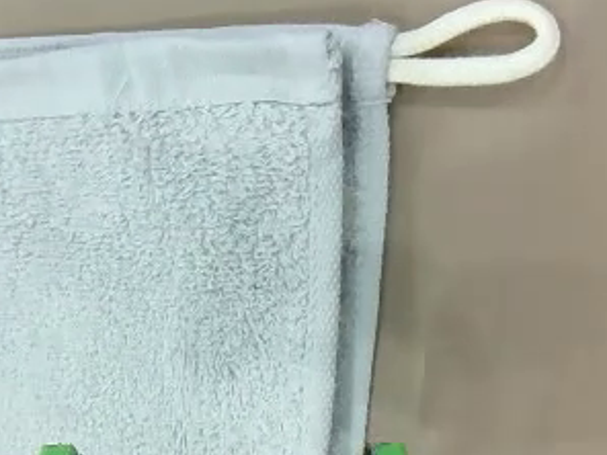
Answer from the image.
How far from the camera would you say the spot at (425, 300) is? Roughly is fine.
Answer: 17 centimetres
Estimate the camera's range to the spot at (173, 103). Roughly is fine.
Answer: 18 centimetres
What's the depth of the spot at (81, 347) in this frame? Roughly is fine.
Answer: 20 centimetres
Where along the depth axis is the spot at (238, 99), counting from the camera? Roughly is fine.
Answer: 18 centimetres
